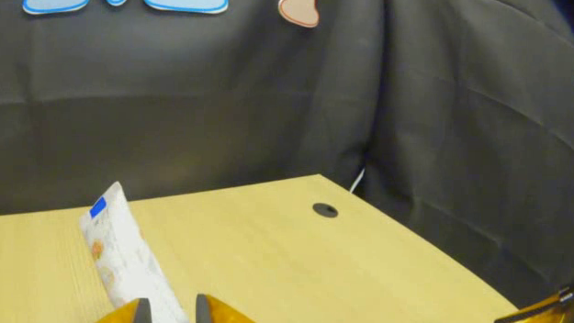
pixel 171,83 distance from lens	0.565 metres
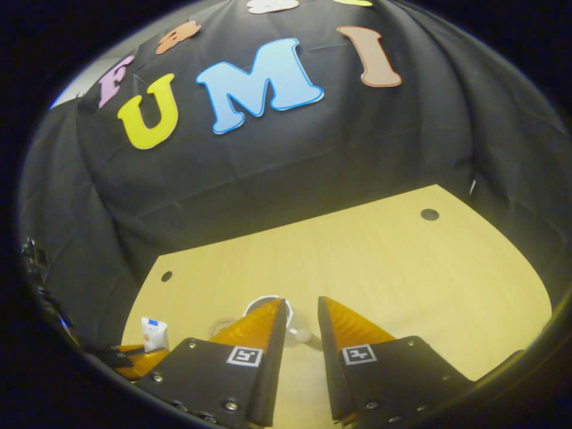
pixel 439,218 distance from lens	0.406 metres
